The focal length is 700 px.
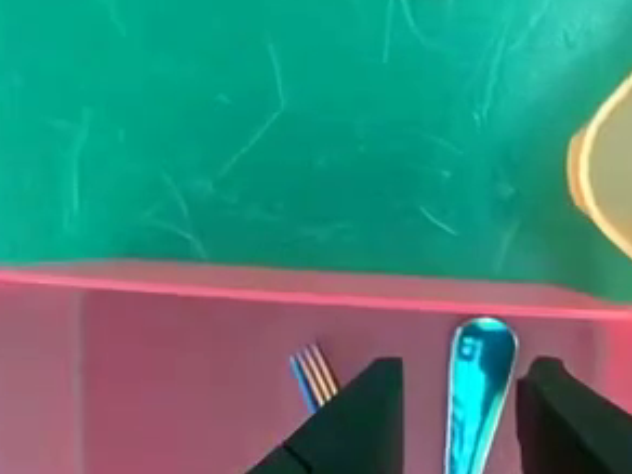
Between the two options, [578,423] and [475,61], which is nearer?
[578,423]

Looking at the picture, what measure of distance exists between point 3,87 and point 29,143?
0.062 feet

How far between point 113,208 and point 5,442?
0.076 metres

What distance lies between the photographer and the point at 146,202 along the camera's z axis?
230 millimetres

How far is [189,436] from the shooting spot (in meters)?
0.235

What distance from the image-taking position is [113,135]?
0.753ft

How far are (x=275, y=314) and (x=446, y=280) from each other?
55 mm

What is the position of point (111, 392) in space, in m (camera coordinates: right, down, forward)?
(-0.067, 0.052, 0.239)

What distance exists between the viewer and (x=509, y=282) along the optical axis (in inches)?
8.25

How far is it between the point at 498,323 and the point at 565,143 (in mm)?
58

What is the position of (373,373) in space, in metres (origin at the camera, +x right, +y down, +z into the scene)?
(0.008, 0.019, 0.096)

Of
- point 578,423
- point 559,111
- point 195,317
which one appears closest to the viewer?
point 578,423

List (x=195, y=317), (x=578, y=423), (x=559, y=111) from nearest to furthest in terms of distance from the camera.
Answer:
1. (x=578, y=423)
2. (x=559, y=111)
3. (x=195, y=317)

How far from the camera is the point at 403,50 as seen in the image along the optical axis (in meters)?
0.209

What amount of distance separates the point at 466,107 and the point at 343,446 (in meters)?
0.153

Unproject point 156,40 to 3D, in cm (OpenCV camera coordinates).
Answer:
(-4.7, -6.0, 22.3)

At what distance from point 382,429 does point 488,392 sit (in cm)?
14.4

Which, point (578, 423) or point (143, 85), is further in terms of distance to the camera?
point (143, 85)

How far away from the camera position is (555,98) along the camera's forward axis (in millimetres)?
202

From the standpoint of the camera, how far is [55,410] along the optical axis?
0.235m

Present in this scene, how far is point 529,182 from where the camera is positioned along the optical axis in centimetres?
20.6

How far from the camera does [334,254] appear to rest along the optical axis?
221mm
